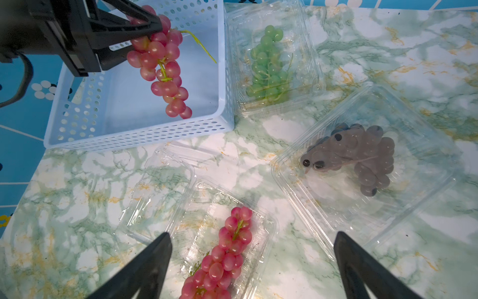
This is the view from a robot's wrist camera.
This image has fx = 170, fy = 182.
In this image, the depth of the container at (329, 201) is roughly 24.3 cm.
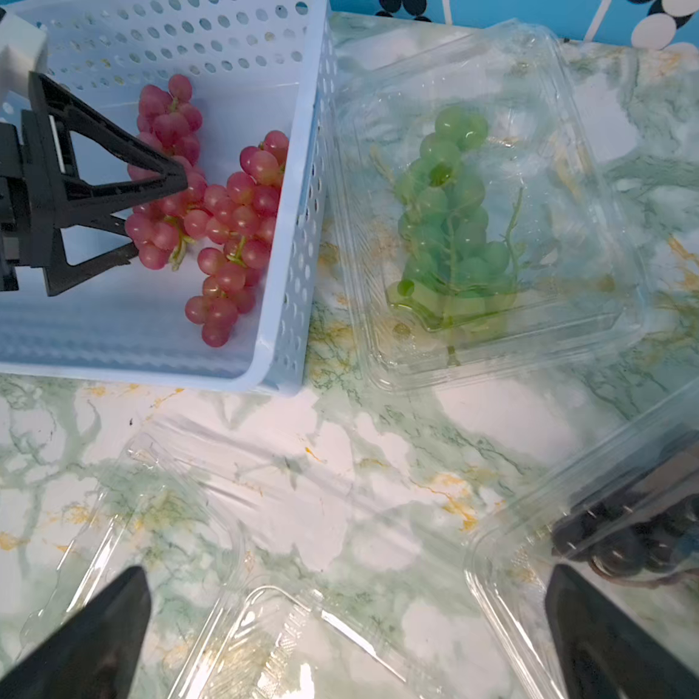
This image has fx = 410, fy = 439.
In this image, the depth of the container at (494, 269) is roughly 23.1 cm.
